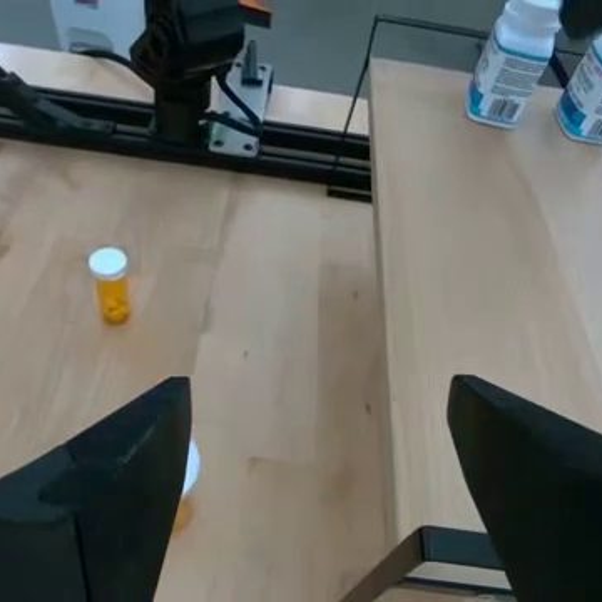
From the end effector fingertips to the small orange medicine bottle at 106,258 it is 30.9 cm.
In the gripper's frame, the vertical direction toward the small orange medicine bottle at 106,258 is down.
